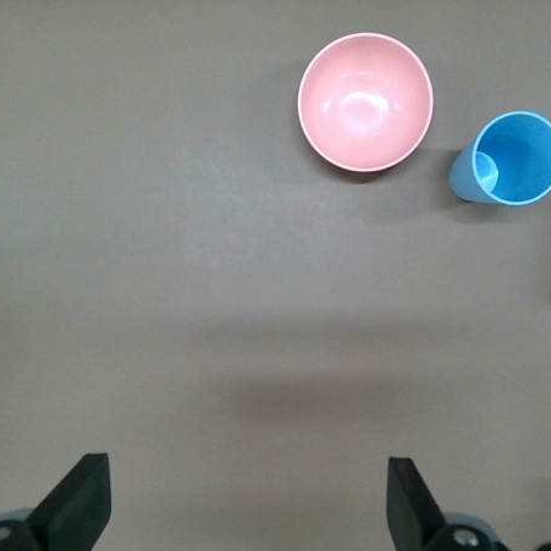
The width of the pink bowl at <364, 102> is 13.5cm.
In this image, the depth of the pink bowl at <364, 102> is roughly 51.0cm.
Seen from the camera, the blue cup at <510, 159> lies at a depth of 49.6cm.
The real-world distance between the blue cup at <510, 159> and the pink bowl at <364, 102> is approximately 16.6cm.
